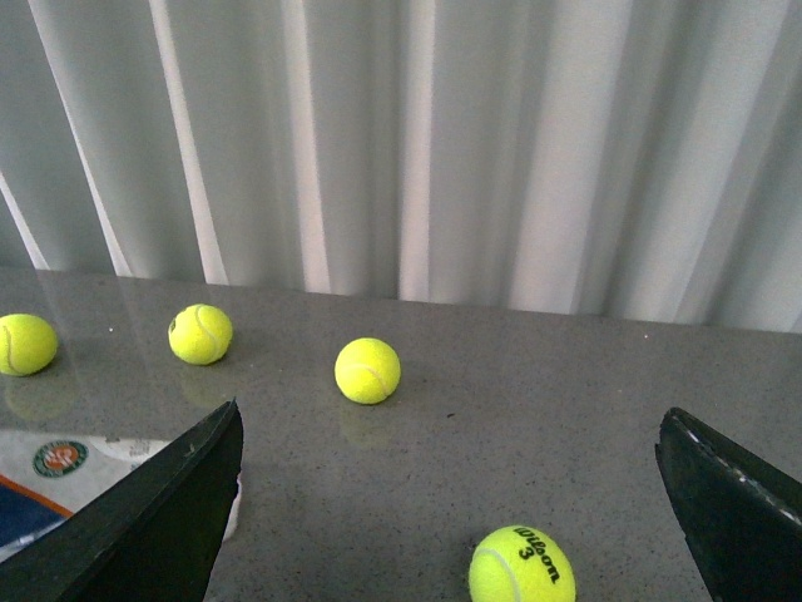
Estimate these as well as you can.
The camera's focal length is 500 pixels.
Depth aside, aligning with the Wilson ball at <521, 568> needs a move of 6.5cm right and 21.8cm down.
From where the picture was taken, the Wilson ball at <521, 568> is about 30.1cm away.
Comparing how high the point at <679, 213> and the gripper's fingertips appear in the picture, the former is higher.
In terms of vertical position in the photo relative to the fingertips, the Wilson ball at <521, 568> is further down.
